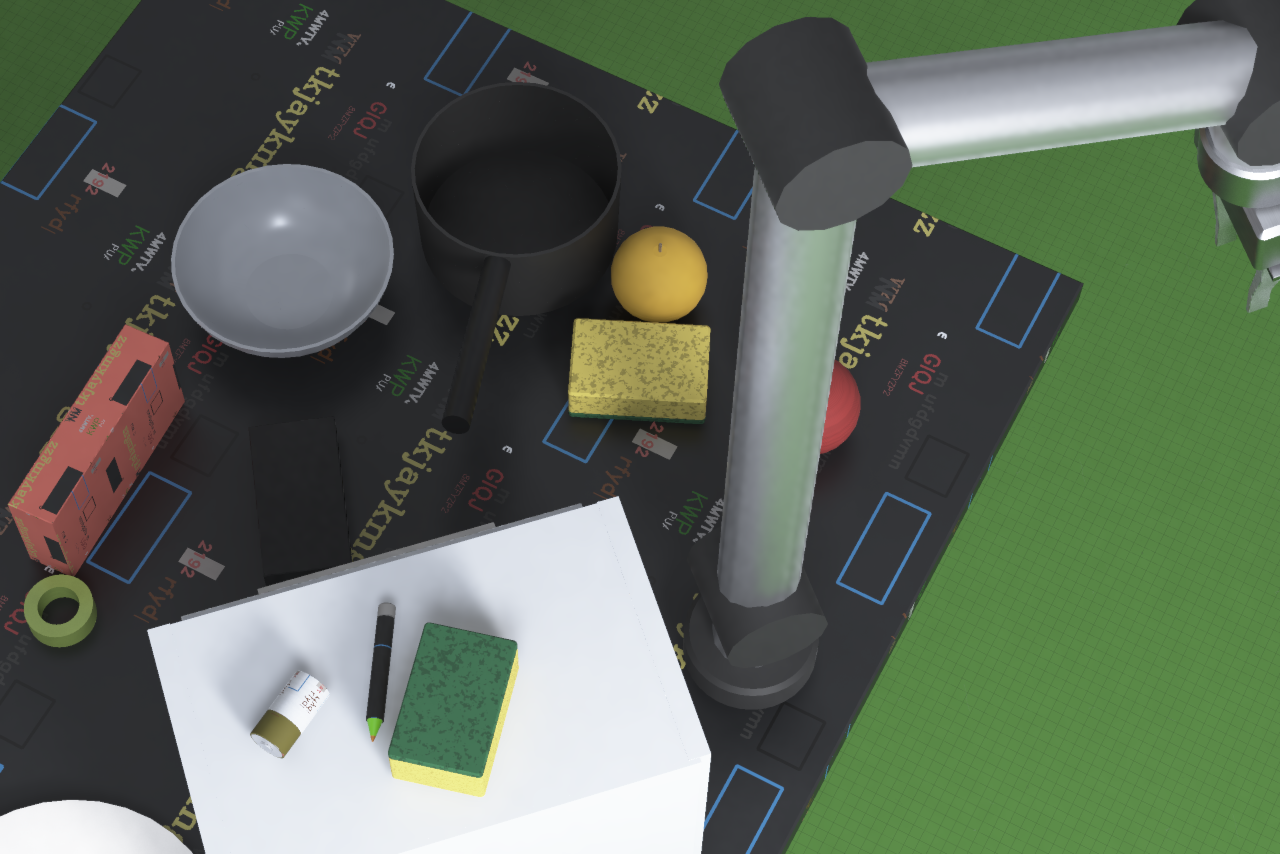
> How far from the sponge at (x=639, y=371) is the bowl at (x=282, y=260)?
32 cm
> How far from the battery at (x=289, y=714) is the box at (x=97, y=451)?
45 cm
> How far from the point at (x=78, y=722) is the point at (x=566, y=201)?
60 cm
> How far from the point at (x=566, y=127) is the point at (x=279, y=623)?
66 cm
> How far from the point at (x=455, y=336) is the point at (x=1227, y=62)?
85 cm
